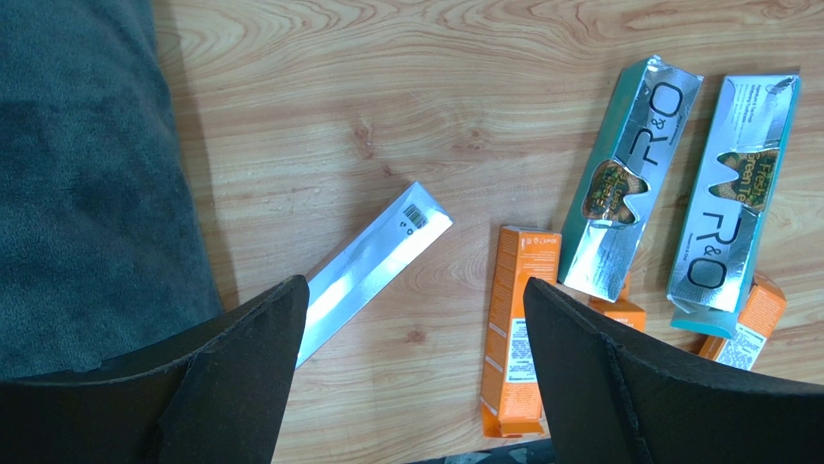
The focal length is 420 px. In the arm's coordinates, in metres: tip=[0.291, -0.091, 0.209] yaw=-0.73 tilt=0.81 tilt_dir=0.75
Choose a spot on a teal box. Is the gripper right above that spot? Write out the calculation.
Teal box: pixel (656, 89)
Going straight down, the gripper lands at: (398, 250)
Error right in the image ≈ 0.195 m
Error up in the image ≈ 0.121 m
Image right, in the arm's axes = (cos(yaw), sin(yaw)) = (cos(-0.73), sin(-0.73)) = (0.745, -0.667)
Image up, in the arm's axes = (-sin(yaw), cos(yaw)) = (0.667, 0.745)
Move = error right × image right + error up × image up = 0.195 × (0.745, -0.667) + 0.121 × (0.667, 0.745) = (0.226, -0.040) m
Target = tip + move = (0.291, -0.091) + (0.226, -0.040) = (0.517, -0.131) m
Distance to move = √(0.226² + (-0.040)²) = 0.230 m
Lined up (within 0.02 m)? 0.230 ≥ 0.02, so no
